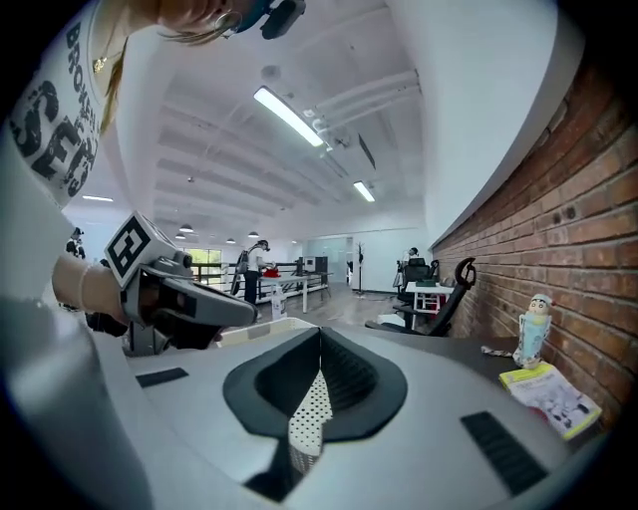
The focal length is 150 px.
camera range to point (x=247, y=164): 345.9 cm
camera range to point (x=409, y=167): 282.9 cm
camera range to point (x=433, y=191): 196.5 cm
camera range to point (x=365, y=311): 313.4 cm
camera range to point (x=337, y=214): 562.2 cm
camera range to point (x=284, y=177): 423.3 cm
